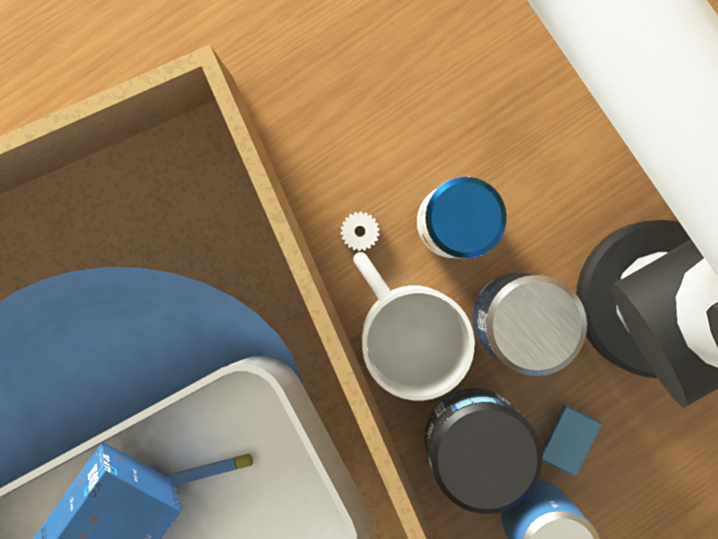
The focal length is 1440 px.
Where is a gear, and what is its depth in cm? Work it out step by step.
Pixel: (368, 227)
Edge pixels: (360, 212), (360, 249)
Span in pixels = 249 - 212 = 37 px
Real span: about 2.7 cm
Distance from the camera = focal length * real span / span in pixels = 1440 * 2.7 / 37 = 105.1 cm
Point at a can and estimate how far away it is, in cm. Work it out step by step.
Pixel: (529, 322)
Edge pixels: (523, 373), (535, 274)
Span in pixels = sqrt((535 - 523)^2 + (373 - 274)^2) = 100 px
Real span: about 6.5 cm
Distance from the camera = focal length * real span / span in pixels = 1440 * 6.5 / 100 = 93.6 cm
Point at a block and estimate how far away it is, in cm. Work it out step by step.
Pixel: (570, 439)
Edge pixels: (556, 466), (582, 413)
Span in pixels = sqrt((582 - 556)^2 + (466 - 413)^2) = 59 px
Real span: about 4.2 cm
Distance from the camera = focal length * real span / span in pixels = 1440 * 4.2 / 59 = 102.5 cm
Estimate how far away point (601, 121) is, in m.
1.058
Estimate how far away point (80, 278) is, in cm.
88.1
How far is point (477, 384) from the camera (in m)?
1.060
